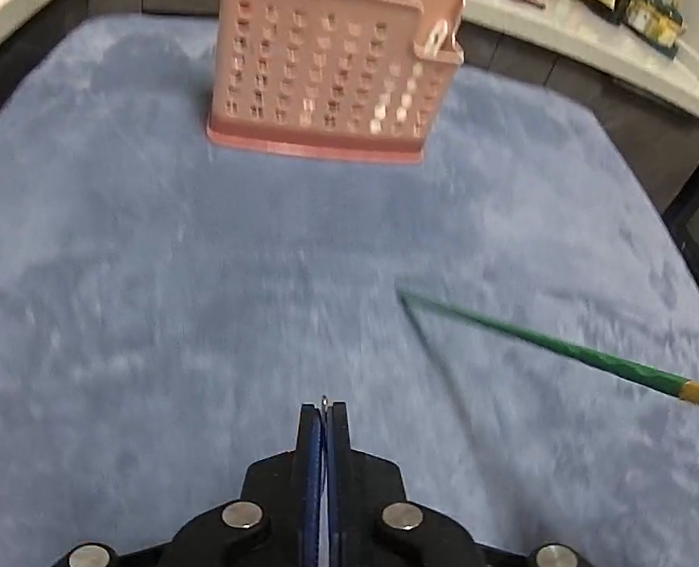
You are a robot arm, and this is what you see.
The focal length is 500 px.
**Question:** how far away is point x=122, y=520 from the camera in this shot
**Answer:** 194 mm.

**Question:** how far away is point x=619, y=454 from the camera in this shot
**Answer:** 282 mm.

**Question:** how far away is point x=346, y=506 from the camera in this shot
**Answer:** 86 mm.

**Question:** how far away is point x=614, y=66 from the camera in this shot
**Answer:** 760 mm.

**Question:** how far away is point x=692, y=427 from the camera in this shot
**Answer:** 312 mm.

